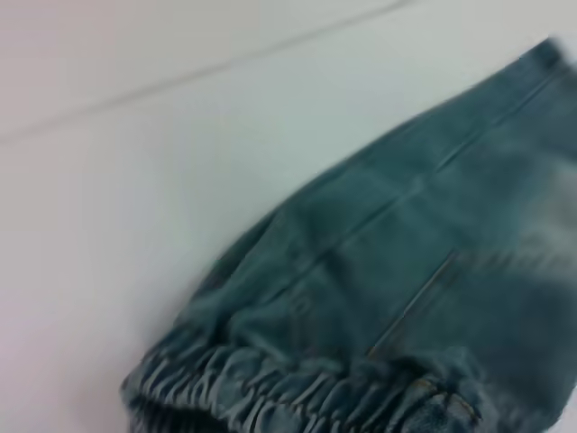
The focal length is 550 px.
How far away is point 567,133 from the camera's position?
43.7cm

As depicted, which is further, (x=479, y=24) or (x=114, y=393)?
(x=479, y=24)

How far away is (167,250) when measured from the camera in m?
0.316

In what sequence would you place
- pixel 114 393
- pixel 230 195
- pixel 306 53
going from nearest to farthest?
pixel 114 393 → pixel 230 195 → pixel 306 53

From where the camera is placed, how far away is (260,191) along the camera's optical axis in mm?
352

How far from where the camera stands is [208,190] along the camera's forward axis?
0.346m

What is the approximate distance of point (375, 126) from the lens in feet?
1.342

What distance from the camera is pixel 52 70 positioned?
0.386 m

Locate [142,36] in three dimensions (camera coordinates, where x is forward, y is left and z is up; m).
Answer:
(0.423, 0.107, 0.140)

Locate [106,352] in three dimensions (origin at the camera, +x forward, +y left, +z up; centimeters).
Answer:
(27.5, 8.7, -6.6)

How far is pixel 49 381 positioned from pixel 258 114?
22.3cm

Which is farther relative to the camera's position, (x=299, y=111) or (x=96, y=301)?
(x=299, y=111)

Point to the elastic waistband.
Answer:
(297, 397)

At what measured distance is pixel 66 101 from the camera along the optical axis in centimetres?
37.1

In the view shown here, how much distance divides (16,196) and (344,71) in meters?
0.258

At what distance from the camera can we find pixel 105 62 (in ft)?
1.311

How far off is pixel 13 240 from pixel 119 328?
0.264 ft

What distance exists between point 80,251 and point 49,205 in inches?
1.48
